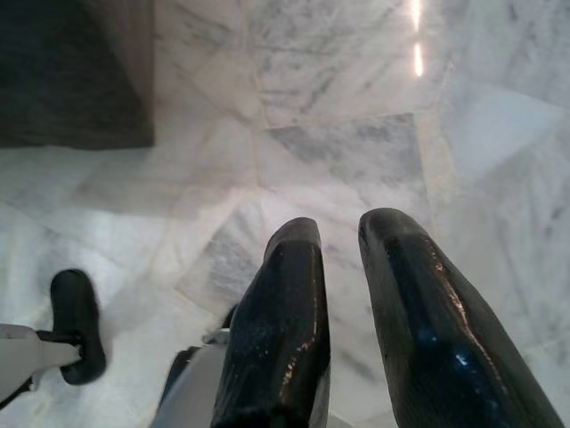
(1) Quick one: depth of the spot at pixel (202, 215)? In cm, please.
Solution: The spot at pixel (202, 215) sits about 65.6 centimeters away.
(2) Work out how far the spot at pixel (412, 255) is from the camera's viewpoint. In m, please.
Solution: Roughly 0.068 meters.
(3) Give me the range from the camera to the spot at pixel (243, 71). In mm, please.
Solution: That's 685 millimeters.
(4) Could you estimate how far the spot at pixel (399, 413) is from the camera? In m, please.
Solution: Depth: 0.066 meters.
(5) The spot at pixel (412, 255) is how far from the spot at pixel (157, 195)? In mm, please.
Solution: approx 642 millimeters
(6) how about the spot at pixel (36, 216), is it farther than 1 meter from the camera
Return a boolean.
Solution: false
